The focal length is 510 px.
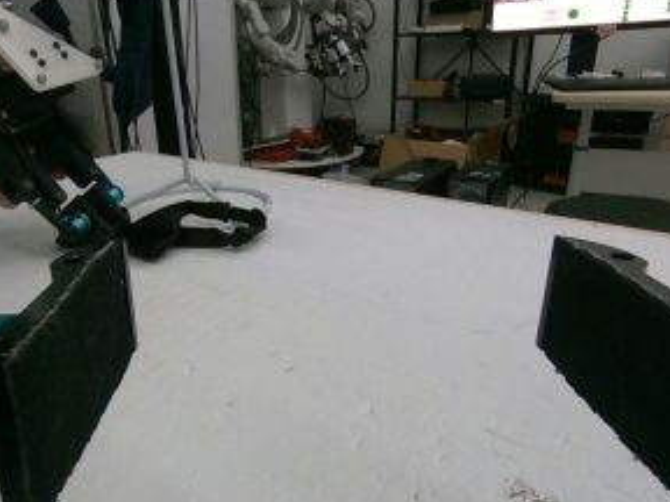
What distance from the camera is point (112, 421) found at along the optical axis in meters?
0.192

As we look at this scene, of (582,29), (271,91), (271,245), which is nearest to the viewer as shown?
(271,245)

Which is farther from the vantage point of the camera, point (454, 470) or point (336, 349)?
point (336, 349)

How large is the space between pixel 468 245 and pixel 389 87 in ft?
10.645

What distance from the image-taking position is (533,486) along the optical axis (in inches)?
6.77

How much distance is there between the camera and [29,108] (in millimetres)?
311

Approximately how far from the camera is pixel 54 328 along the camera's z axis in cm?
6.8

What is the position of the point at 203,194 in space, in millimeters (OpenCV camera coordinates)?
(-132, -57, 495)

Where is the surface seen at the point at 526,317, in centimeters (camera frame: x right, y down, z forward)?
(9.8, 3.4, 27.3)

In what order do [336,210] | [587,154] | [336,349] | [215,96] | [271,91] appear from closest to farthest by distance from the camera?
[336,349] → [336,210] → [587,154] → [215,96] → [271,91]

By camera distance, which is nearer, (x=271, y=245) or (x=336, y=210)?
(x=271, y=245)

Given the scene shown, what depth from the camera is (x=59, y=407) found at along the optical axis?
6.9cm

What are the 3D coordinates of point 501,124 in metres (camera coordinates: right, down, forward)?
(0.841, -0.650, 2.672)

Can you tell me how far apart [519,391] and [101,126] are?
91.98 inches

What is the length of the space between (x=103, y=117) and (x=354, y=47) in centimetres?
165.5

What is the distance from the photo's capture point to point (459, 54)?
319.1 centimetres

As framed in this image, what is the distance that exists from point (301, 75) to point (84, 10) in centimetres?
140.7

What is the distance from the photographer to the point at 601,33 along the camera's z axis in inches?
61.15

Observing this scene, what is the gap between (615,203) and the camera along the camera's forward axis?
1.199m

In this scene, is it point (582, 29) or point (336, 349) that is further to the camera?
point (582, 29)

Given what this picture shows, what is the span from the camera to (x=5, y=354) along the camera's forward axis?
0.057 m

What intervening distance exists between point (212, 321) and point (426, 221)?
0.213 metres

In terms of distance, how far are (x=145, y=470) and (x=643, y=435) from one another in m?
0.151
